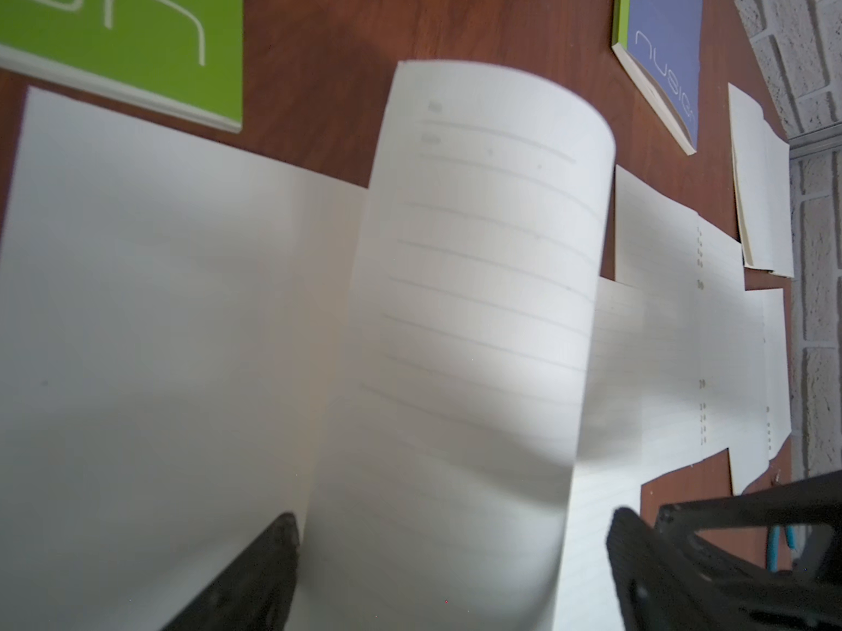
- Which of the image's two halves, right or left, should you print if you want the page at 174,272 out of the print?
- Right.
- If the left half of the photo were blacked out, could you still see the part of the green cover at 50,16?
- No.
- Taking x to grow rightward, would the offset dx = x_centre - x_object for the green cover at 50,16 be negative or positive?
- Positive.
